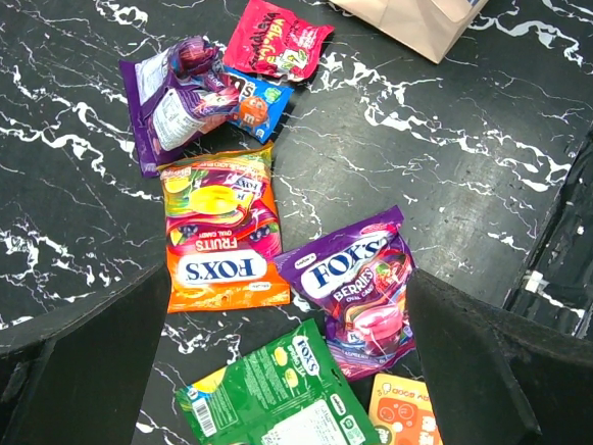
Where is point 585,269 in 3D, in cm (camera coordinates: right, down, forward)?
(29.2, 4.8, 40.4)

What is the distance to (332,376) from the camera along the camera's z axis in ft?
1.33

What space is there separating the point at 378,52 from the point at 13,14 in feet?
1.49

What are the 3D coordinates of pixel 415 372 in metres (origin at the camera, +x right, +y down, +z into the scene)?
(0.123, 0.155, 0.412)

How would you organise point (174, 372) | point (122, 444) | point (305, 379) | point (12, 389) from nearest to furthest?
point (12, 389) < point (122, 444) < point (305, 379) < point (174, 372)

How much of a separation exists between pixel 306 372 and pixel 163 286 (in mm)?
300

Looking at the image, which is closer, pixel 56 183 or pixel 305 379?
pixel 305 379

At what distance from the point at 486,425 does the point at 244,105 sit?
1.293ft

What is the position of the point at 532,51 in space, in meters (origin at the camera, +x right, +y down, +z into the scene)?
(0.249, -0.181, 0.425)

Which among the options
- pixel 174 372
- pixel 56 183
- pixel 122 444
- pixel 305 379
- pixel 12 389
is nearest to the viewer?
pixel 12 389

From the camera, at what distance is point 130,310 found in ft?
0.37

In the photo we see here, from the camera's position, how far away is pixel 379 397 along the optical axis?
0.40 meters

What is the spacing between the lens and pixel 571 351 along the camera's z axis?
0.07m

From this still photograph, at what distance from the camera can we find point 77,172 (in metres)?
0.47

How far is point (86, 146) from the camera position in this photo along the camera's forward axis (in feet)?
1.54

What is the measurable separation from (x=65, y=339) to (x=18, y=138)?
509mm

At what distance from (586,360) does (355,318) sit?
333 millimetres

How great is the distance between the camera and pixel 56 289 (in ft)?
1.51

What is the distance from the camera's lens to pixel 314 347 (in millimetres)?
412

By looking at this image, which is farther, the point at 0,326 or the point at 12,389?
the point at 0,326

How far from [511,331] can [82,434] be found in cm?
9.8

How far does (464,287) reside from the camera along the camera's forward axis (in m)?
0.41
